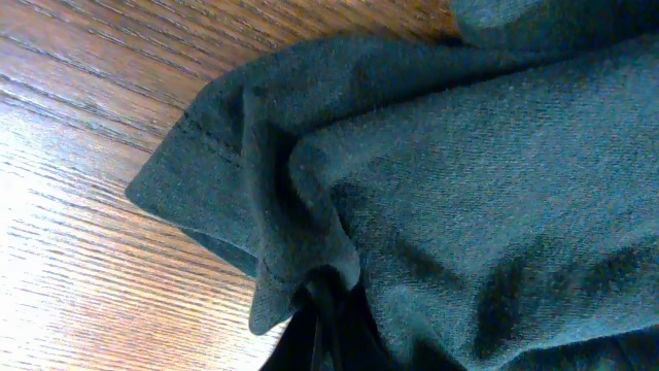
What's the depth of pixel <162, 43> in this frame?
A) 3.3 centimeters B) 1.5 centimeters C) 0.7 centimeters D) 7.0 centimeters
Answer: D) 7.0 centimeters
Work out how far pixel <461, 105> is from the camera's viewpoint.
A) 2.4 centimeters B) 4.3 centimeters C) 7.9 centimeters
Answer: C) 7.9 centimeters
Quick sanity check: pixel <631, 237> more than 6.1 centimeters out from the camera?
A) No B) Yes
Answer: B) Yes
What's the z-distance of pixel <25, 355> from the camera?
A) 5.3 centimeters B) 8.8 centimeters
Answer: B) 8.8 centimeters
What's the range from the camera to pixel <549, 255>?
A) 5.3 centimeters B) 9.6 centimeters
Answer: B) 9.6 centimeters
How far into the scene is pixel <157, 142>, counting from the camera?
A) 4.1 centimeters B) 7.6 centimeters
Answer: B) 7.6 centimeters
Camera-to-pixel <218, 232> range?
A) 4.5 centimeters B) 8.4 centimeters
Answer: B) 8.4 centimeters
